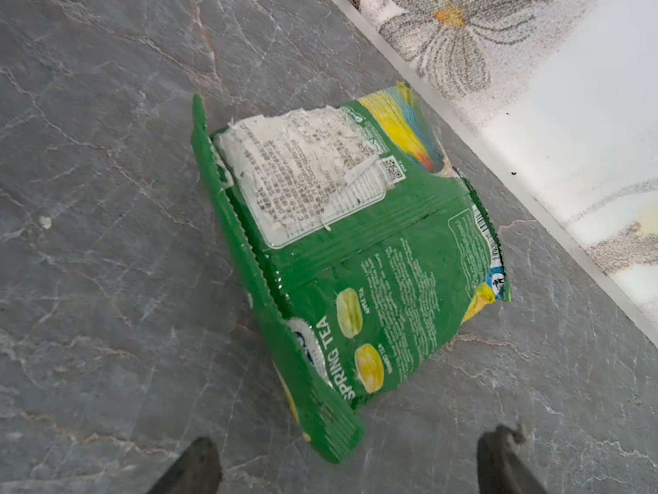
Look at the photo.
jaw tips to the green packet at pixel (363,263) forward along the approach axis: 73 mm.
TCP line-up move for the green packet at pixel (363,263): Right by 9 mm / up by 8 mm.
